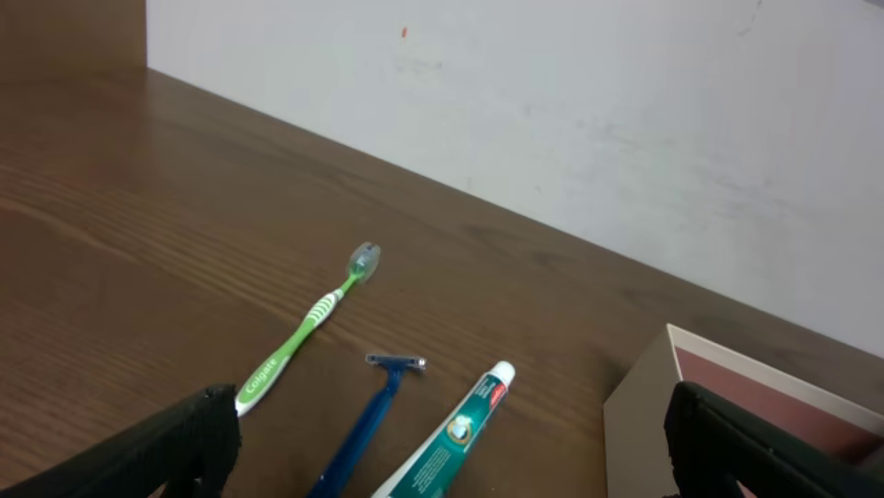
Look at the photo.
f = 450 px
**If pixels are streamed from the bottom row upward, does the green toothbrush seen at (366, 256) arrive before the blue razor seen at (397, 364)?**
No.

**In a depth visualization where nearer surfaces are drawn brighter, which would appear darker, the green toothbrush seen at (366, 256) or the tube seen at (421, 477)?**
The green toothbrush.

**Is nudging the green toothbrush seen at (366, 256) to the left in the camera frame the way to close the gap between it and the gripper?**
No.

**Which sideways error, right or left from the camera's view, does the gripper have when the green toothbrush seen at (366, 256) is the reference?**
Right.

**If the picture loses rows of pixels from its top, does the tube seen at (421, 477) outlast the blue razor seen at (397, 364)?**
Yes.

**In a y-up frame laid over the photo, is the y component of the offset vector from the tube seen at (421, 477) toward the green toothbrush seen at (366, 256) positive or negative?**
Positive.

